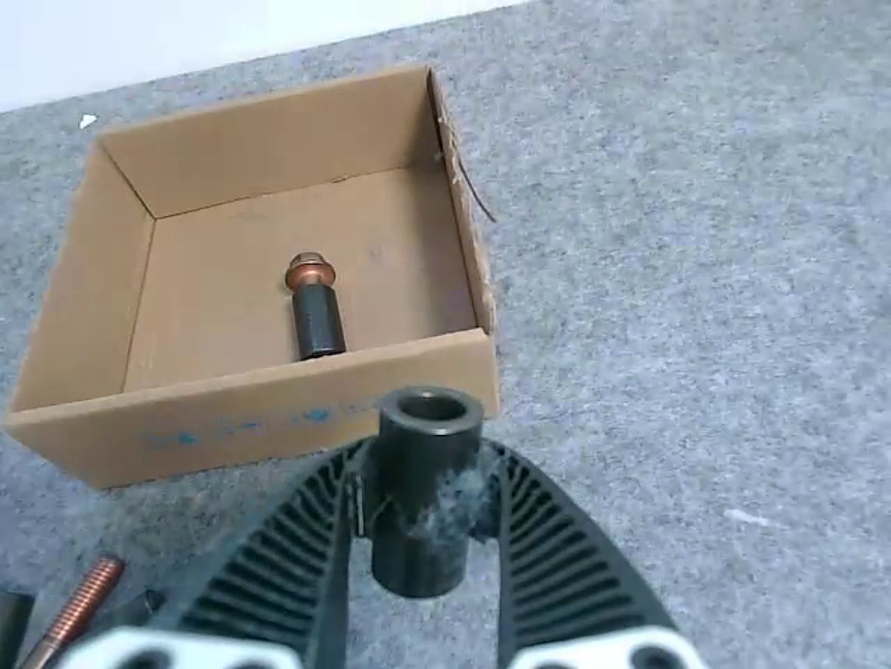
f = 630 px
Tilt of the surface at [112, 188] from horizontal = 88 deg
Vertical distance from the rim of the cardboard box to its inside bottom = 5cm
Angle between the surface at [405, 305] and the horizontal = 1 deg
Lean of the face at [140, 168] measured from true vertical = 4 deg
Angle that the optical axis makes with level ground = 54 deg
